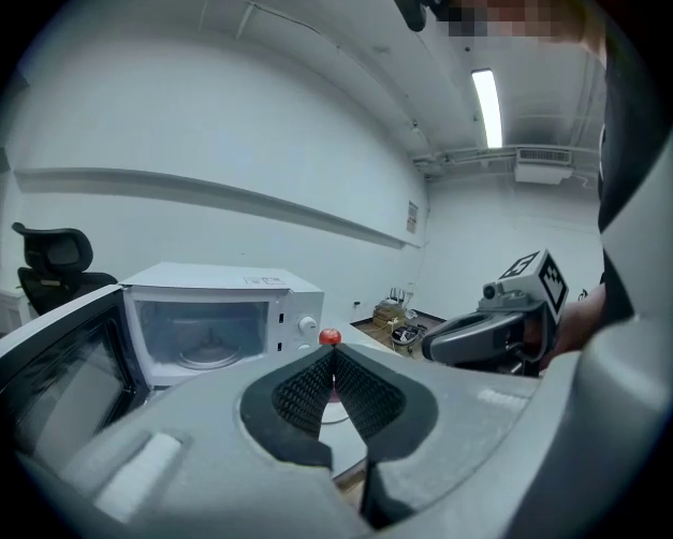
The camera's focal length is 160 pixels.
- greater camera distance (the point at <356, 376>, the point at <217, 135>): the point at <217, 135>
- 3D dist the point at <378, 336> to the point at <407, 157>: 3.1m
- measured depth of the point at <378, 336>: 2.3m
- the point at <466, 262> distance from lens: 2.6m
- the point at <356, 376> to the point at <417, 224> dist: 3.4m
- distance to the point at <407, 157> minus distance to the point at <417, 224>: -0.6m
